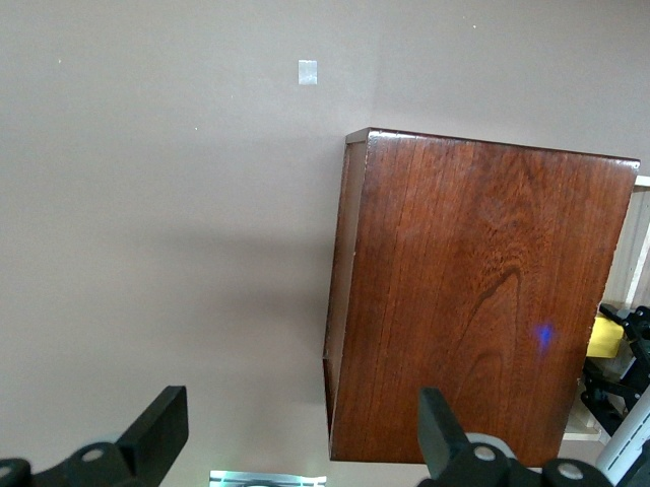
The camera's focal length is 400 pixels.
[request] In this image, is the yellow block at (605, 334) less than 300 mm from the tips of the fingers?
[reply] no
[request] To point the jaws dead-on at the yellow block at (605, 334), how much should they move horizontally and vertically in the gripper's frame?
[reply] right: 330 mm; down: 62 mm
